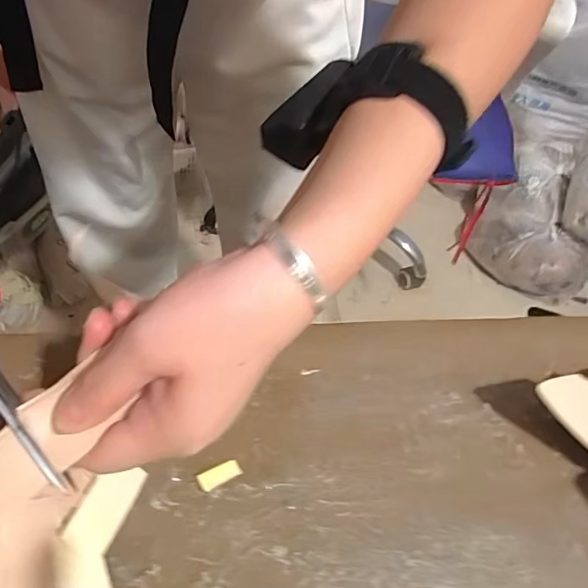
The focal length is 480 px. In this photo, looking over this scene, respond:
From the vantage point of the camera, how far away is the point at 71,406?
0.193m

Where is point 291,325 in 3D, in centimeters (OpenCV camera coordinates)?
(-0.3, 1.2, 19.5)

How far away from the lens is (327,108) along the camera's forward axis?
0.822 feet

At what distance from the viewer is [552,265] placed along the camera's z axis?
129.1 centimetres

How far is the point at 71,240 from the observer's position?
0.645 m

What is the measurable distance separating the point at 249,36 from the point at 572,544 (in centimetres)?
44.6

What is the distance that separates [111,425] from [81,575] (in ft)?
0.275

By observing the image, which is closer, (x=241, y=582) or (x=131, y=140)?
(x=241, y=582)

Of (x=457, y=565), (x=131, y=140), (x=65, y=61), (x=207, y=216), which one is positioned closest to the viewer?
(x=457, y=565)

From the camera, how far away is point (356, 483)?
28.3cm

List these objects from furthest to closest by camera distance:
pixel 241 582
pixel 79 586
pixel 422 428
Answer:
pixel 422 428
pixel 241 582
pixel 79 586

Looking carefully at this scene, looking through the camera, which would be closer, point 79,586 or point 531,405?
point 79,586

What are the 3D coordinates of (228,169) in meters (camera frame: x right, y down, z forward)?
(-0.092, -0.169, 0.623)

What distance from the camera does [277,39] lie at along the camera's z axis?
0.447 metres

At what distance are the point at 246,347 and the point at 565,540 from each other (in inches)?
8.55

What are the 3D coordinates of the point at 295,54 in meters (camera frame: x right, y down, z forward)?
(-0.001, -0.233, 0.455)

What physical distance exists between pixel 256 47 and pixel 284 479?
0.383m

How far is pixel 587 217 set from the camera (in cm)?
131.9

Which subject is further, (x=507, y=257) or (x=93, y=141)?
(x=507, y=257)

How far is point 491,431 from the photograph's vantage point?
31.8 centimetres

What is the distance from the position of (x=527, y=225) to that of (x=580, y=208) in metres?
0.123

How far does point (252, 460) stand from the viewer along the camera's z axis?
11.03 inches

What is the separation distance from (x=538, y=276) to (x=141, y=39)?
115.1cm
